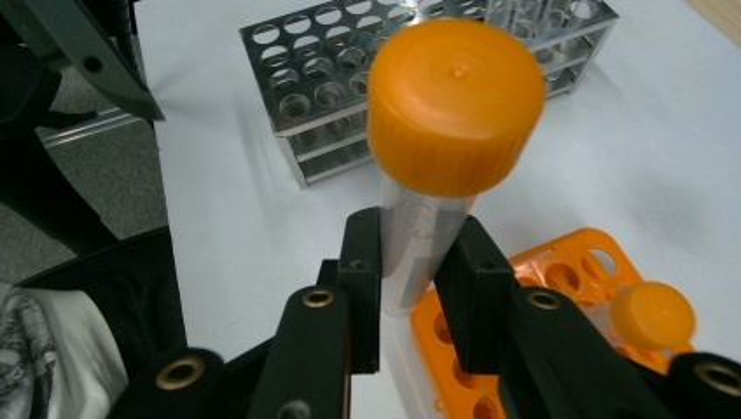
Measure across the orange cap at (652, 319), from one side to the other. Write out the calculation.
True size: about 2.0 cm
Opposite edges: (652, 283), (652, 348)
Size in the image = 348 - 283 = 65 px
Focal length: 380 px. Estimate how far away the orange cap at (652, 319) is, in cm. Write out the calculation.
Depth = focal length * true size / size in the image = 380 * 2.0 / 65 = 11.7 cm
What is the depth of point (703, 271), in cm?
25.0
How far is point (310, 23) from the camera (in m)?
0.285
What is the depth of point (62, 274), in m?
0.475
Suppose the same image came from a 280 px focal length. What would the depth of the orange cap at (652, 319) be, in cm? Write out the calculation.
Depth = focal length * true size / size in the image = 280 * 2.0 / 65 = 8.6 cm
